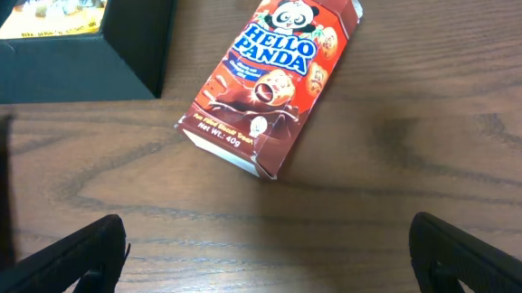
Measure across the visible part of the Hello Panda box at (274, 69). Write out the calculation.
Actual size ≈ 6.9 cm
Endpoints: (230, 46), (320, 94)
Size in pixels = sqrt((320 - 230)^2 + (94 - 46)^2) = 102 px
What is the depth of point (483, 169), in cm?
19.7
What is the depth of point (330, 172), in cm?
20.4
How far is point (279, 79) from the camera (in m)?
0.184
